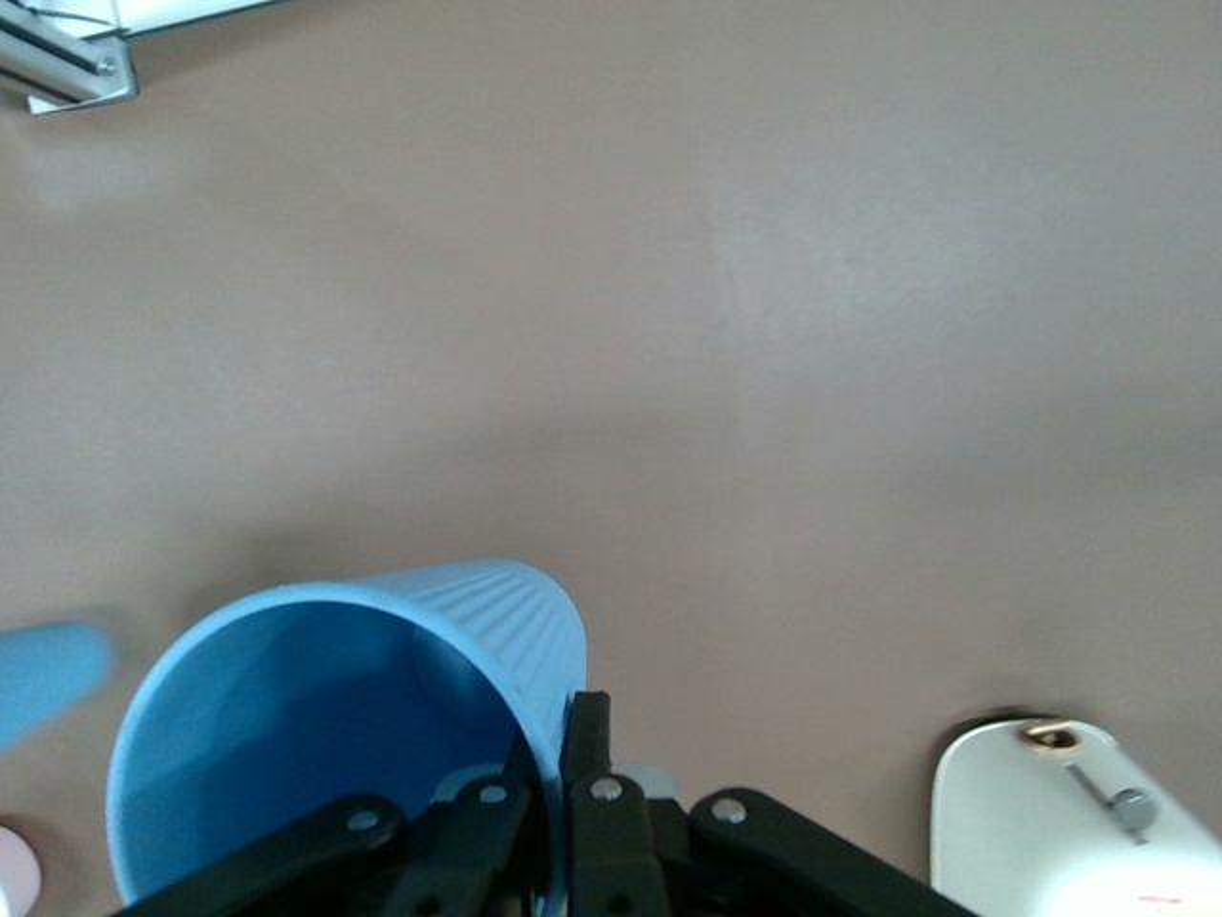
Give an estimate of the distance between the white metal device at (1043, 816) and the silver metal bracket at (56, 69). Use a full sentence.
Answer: The estimated distance from the silver metal bracket at (56, 69) to the white metal device at (1043, 816) is 810mm.
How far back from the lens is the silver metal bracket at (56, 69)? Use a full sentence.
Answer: From the viewpoint of this photo, the silver metal bracket at (56, 69) is 498mm away.
